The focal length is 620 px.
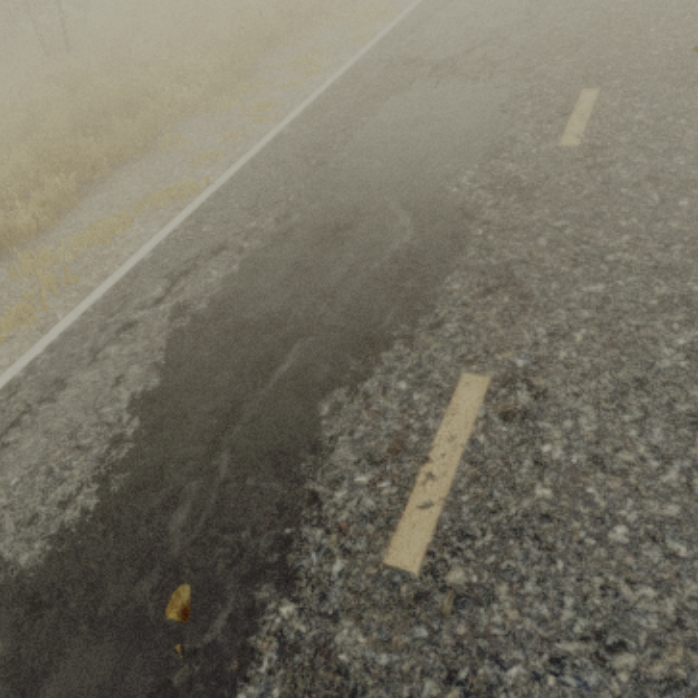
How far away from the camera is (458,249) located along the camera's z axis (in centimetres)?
535

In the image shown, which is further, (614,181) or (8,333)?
(614,181)

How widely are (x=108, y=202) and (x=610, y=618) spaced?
7217 mm

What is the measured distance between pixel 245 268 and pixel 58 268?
8.14ft

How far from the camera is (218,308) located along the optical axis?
16.8 feet

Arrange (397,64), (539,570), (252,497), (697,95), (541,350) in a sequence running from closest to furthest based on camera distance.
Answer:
1. (539,570)
2. (252,497)
3. (541,350)
4. (697,95)
5. (397,64)

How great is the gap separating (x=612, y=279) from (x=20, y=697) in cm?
455

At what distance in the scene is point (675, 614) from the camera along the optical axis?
2.82 m

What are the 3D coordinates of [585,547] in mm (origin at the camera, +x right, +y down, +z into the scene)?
(1096, 959, 3097)

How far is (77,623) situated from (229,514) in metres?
0.99

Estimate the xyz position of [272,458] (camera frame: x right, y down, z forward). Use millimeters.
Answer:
(-483, 674, 3681)

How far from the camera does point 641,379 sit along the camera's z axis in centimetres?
398

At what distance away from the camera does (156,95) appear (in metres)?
10.8

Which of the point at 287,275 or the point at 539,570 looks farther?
the point at 287,275

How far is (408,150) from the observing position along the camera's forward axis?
708 centimetres

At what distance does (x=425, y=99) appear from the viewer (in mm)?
8296

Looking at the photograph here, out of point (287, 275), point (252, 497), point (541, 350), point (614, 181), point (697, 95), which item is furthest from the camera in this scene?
point (697, 95)

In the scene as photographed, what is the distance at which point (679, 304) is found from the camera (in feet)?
14.8

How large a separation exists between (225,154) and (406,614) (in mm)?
7062

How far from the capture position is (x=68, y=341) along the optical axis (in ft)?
16.6

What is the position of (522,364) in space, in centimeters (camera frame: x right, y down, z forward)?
(105, 12, 416)

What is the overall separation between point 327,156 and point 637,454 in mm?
5047
